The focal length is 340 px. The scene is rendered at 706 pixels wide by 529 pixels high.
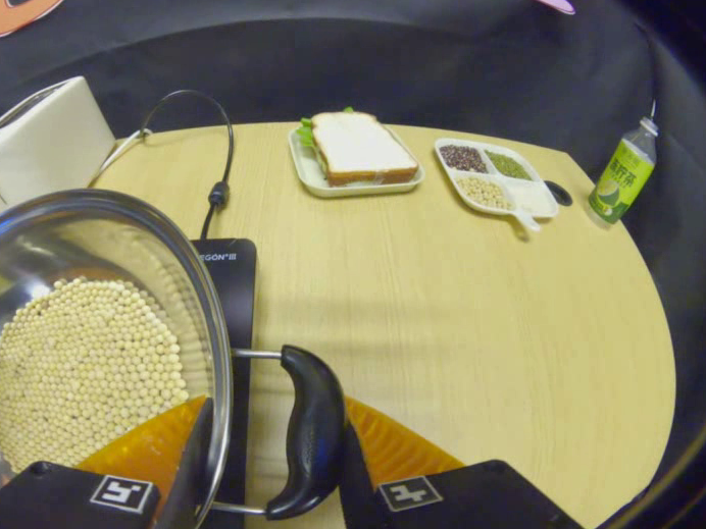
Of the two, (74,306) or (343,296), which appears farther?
(343,296)

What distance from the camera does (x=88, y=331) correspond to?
6.38 inches

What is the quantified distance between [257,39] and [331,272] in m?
0.461

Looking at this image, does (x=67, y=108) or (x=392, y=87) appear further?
(x=392, y=87)

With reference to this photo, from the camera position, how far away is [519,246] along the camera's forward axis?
0.358 m

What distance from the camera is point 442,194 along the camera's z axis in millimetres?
397

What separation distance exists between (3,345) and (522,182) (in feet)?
2.015

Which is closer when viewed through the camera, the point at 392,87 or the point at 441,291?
the point at 441,291

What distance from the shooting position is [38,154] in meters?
0.216

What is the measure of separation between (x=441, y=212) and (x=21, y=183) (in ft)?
1.587

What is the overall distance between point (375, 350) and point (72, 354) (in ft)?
0.761

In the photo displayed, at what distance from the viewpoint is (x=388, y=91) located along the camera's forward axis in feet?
1.764

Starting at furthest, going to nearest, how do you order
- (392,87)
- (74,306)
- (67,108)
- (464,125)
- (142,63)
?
(464,125), (392,87), (142,63), (67,108), (74,306)

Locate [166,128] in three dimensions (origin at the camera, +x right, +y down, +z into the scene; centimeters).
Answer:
(-31.6, -28.7, 47.6)

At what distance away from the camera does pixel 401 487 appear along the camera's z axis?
7.1 centimetres

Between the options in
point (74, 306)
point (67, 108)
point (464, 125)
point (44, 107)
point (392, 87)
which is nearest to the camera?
point (74, 306)

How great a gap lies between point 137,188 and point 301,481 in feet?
1.381

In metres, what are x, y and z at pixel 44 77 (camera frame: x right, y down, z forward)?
(-0.525, -0.422, 0.303)

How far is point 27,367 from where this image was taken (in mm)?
134

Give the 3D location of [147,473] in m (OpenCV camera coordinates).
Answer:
(-0.056, 0.072, 0.065)

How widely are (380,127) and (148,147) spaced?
13.84 inches

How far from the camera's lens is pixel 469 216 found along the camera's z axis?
37.7 centimetres

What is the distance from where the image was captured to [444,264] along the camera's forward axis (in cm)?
32.9
